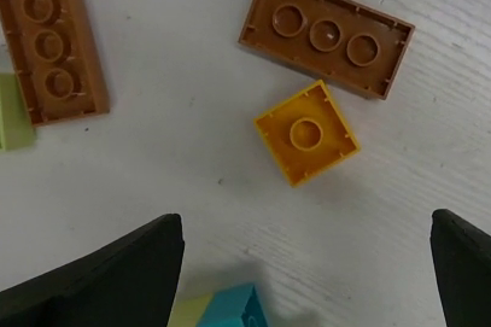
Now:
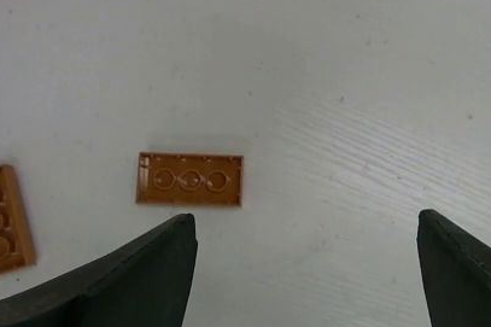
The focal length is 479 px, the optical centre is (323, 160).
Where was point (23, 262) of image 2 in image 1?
[93, 108]
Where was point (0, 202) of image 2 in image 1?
[57, 17]
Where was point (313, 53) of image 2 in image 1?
out of view
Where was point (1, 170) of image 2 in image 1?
out of view
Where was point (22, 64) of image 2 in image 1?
out of view
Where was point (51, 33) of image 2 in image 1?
out of view
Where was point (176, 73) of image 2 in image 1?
out of view
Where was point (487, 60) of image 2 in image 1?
out of view
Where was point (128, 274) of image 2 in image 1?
on the gripper
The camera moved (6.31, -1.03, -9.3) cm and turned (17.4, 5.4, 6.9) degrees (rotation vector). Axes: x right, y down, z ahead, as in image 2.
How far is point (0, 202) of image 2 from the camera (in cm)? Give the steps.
Match in image 1: (57, 17)
Lens distortion: small
With the camera's turn undone = (57, 17) rotated by (-17.4, -5.4, -6.9) degrees = (-2, 199)
Disparity in y = 199 − 202 = -3 px, too small to triangulate
Depth by eye ≈ 28.4 cm
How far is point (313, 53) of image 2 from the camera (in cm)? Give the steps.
Match in image 1: out of view, so can't triangulate
Depth by eye ≈ 31.8 cm
